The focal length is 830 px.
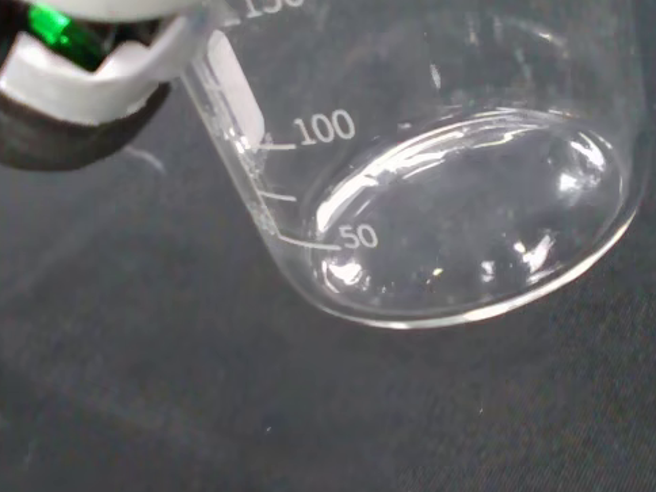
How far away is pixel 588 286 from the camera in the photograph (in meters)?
0.201

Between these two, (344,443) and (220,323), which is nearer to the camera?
(344,443)

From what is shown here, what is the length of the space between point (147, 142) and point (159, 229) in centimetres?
5.7

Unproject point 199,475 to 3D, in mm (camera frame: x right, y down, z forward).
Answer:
(-30, 53, 189)

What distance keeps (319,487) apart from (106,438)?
6.0 centimetres

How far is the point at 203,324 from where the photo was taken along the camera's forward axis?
22.7cm

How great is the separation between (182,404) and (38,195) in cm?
13.3

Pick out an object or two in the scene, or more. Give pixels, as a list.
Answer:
- clear glass beaker [453, 175]

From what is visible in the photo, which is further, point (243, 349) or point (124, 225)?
point (124, 225)

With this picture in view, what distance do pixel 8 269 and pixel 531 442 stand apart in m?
0.182

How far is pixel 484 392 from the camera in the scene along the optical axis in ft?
0.611

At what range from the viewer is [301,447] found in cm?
18.7

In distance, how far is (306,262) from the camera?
0.224m

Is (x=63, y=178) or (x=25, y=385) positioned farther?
(x=63, y=178)

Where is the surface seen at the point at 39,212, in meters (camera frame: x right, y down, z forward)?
(-0.103, -0.012, 0.294)

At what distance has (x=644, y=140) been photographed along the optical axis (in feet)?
0.765

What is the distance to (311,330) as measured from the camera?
0.215 m

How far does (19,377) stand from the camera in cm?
23.1
